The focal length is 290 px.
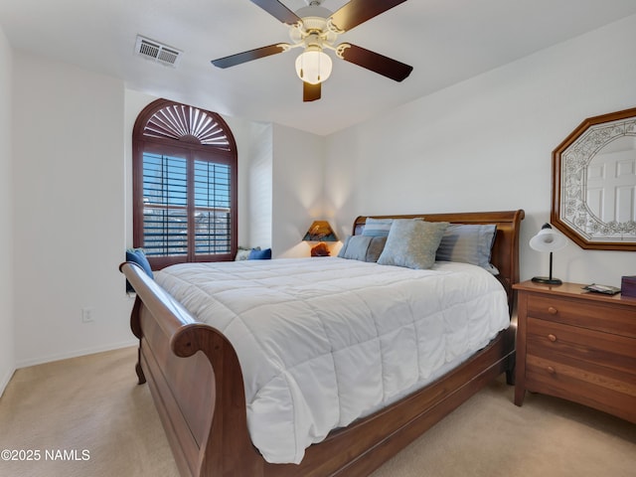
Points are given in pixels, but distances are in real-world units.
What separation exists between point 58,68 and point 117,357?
8.32 ft

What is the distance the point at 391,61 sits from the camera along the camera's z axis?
1.75 m

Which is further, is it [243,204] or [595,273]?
[243,204]

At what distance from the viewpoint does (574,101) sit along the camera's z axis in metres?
2.09

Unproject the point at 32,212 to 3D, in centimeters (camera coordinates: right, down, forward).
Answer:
(-235, -22, 241)

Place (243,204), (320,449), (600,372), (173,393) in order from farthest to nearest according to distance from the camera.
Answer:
(243,204) > (600,372) > (173,393) > (320,449)

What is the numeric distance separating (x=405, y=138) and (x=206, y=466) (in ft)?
10.5

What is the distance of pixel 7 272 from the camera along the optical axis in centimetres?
218

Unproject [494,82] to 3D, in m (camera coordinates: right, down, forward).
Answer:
(1.51, -1.33, 2.51)

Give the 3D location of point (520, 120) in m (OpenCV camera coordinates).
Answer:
(1.62, -0.95, 2.35)

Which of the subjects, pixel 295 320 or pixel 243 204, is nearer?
pixel 295 320

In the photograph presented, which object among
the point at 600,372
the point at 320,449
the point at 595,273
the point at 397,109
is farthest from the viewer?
the point at 397,109

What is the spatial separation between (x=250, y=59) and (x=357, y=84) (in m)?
1.30

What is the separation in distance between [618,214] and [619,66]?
973 millimetres

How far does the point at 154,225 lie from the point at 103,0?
8.14ft

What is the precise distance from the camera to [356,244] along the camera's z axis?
2865 mm

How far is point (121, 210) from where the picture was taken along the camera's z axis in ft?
9.13

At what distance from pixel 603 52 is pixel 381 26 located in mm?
1508

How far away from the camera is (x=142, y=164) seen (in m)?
3.68

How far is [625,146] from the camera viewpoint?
1873 mm

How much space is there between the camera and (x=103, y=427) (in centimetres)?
165

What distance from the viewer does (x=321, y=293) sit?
1323mm

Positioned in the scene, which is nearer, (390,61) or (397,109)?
(390,61)
